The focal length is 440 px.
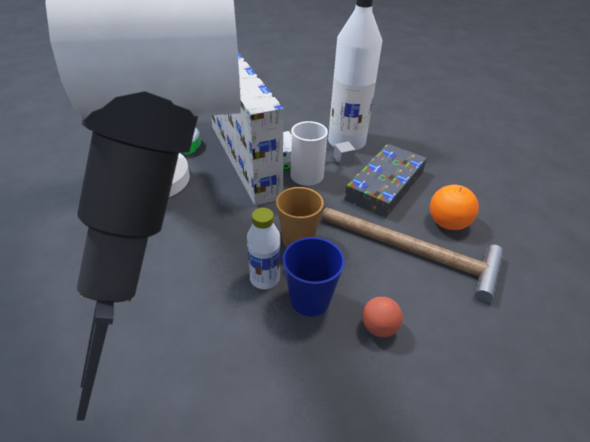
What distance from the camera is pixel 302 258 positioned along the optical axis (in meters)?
0.662

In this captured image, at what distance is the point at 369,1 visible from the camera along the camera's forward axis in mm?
799

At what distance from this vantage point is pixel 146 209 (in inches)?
13.11

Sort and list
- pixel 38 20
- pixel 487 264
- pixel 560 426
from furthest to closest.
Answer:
pixel 38 20, pixel 487 264, pixel 560 426

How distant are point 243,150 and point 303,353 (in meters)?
0.393

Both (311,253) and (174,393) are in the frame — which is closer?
(174,393)

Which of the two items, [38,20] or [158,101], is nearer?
[158,101]

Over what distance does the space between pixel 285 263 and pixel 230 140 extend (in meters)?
0.373

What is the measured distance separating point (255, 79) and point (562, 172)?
0.685m

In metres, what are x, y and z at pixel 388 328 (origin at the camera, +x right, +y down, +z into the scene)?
(0.129, 0.149, 0.601)

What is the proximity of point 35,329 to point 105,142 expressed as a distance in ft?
1.476

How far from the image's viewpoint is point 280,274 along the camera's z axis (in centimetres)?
71.6

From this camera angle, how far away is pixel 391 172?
86.5cm

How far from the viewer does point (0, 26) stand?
1478mm

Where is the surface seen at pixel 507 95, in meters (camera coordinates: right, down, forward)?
(0.585, -0.347, 1.202)

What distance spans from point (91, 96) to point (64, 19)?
0.047m

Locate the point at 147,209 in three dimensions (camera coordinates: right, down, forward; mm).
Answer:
(-113, -9, 334)

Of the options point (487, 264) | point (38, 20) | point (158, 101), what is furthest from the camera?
point (38, 20)

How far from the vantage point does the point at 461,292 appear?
2.293ft

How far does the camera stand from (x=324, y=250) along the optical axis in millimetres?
650

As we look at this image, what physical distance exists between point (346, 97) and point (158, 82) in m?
0.659

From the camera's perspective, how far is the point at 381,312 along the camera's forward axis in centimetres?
60.1

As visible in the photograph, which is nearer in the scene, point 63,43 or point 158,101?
point 63,43
